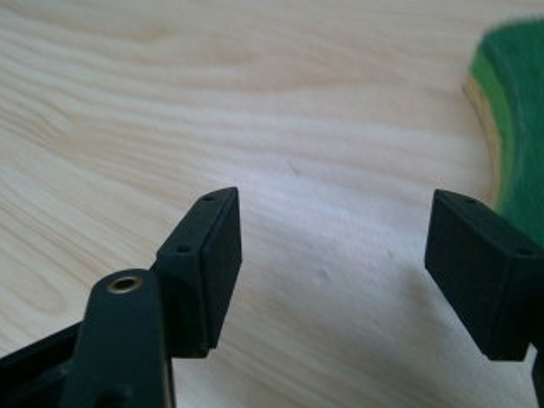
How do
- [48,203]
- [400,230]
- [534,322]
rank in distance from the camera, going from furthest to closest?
[48,203], [400,230], [534,322]

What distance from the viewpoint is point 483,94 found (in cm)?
13.0

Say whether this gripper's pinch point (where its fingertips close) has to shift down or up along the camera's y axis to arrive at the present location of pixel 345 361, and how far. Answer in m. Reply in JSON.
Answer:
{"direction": "down", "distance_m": 0.039}

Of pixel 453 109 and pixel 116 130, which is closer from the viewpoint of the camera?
pixel 453 109

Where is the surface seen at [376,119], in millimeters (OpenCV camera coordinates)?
(42, -34, 145)

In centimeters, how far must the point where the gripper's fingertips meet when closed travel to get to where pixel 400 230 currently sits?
2.7

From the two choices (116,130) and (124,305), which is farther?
(116,130)

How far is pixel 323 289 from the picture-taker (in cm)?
11.6

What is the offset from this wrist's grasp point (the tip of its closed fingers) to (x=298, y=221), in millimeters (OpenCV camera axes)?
(-9, 0, 18)

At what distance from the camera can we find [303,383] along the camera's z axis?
0.10 meters

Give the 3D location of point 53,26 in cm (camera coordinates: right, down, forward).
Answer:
(-11.8, -9.7, 21.1)

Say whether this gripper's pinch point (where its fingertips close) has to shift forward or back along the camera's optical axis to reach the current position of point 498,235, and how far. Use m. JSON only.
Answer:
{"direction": "back", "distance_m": 0.043}

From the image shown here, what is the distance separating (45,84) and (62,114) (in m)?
0.03

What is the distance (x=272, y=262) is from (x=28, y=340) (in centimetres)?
8.2

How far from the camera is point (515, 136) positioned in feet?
0.35

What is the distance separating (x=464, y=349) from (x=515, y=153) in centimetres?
5.9

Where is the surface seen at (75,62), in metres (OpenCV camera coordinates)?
(-0.097, -0.071, 0.193)

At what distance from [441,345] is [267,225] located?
0.218 feet

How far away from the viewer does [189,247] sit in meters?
0.07

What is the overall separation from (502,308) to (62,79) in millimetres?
206

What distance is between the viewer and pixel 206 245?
0.248 feet

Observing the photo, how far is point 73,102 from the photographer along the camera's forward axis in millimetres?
178

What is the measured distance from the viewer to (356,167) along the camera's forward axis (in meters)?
0.14

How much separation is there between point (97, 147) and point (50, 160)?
20 mm

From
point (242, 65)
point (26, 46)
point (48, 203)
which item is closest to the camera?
point (48, 203)

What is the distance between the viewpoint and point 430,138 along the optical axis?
13.6 centimetres

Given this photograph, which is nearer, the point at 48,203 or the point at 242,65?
the point at 48,203
